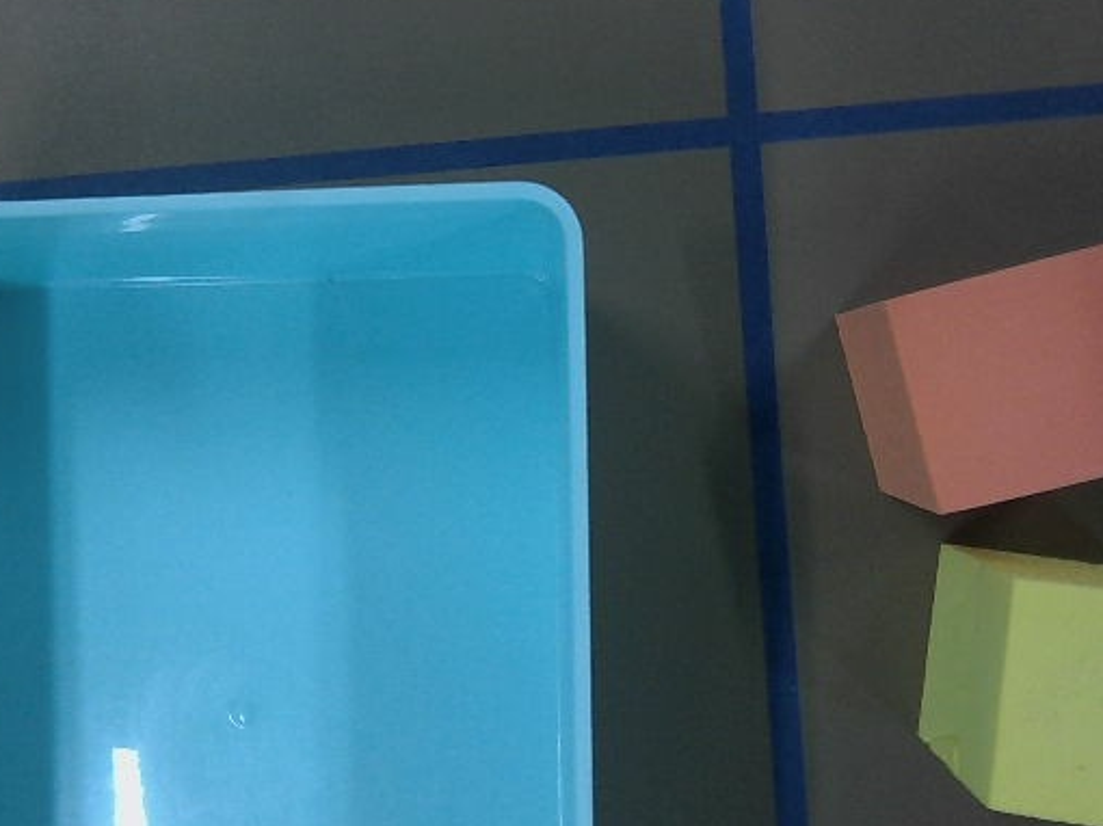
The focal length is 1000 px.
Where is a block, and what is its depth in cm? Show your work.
Location: (1002, 385)
Opposite edges: (975, 276), (1031, 494)
Apparent size = √((1031 − 975)² + (494 − 276)²) = 225 px
True size ≈ 6.2 cm
Distance = focal length × true size ÷ apparent size = 1000 × 6.2 ÷ 225 = 27.6 cm
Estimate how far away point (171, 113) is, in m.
0.360
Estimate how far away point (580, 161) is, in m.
0.345
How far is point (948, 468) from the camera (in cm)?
27.7
